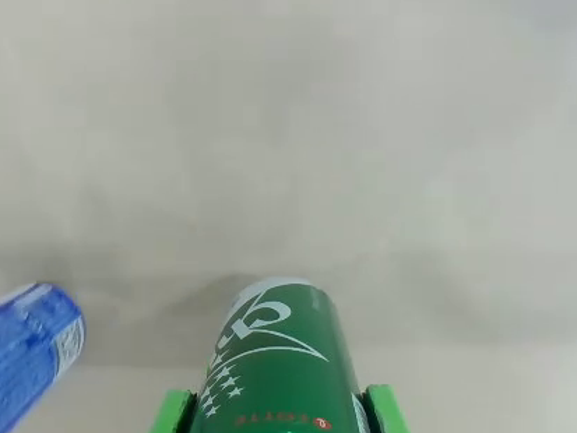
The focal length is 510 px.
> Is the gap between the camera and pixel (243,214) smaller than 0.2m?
nope
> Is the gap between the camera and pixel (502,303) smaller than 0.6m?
yep
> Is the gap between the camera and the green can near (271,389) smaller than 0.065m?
nope
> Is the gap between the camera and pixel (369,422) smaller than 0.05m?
nope
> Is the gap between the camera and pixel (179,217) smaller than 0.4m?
yep
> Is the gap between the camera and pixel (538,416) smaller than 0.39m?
yep
